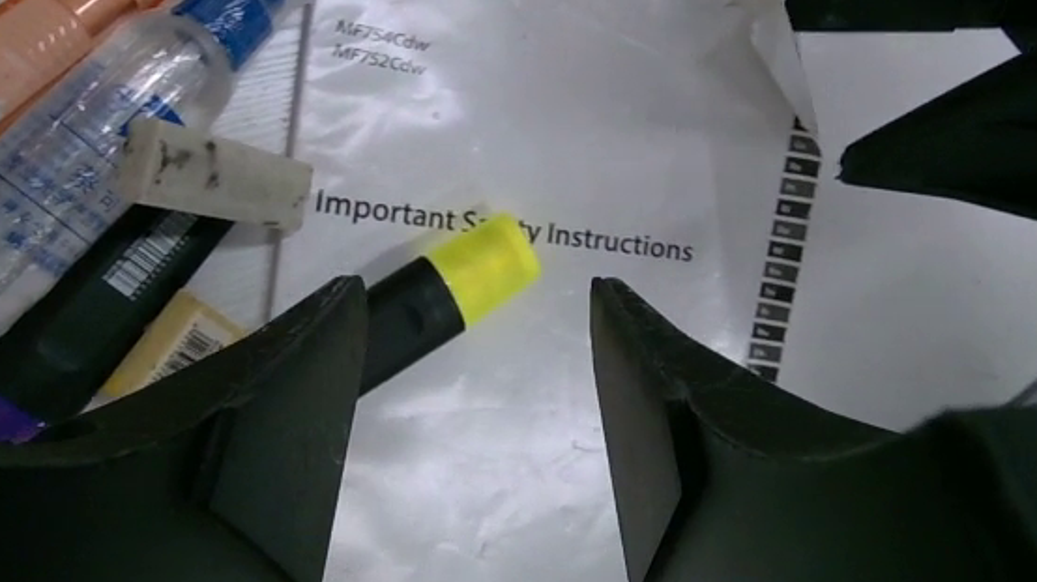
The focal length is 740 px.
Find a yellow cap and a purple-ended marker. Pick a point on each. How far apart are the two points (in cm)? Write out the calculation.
Yellow cap: at (461, 279), depth ≈ 22.7 cm
Purple-ended marker: at (75, 324), depth ≈ 18.2 cm
Offset in the image plane ≈ 9.5 cm
Depth offset = 22.7 − 18.2 = 4.5 cm
Distance = √(offset in the image plane² + depth offset²) = √(9.5² + 4.5²) = 10.5 cm
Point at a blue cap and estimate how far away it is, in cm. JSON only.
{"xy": [234, 14], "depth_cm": 19.9}
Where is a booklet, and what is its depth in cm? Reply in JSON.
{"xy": [571, 111], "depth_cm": 27.6}
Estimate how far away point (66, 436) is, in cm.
7.2
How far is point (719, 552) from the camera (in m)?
0.06
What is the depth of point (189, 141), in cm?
18.3
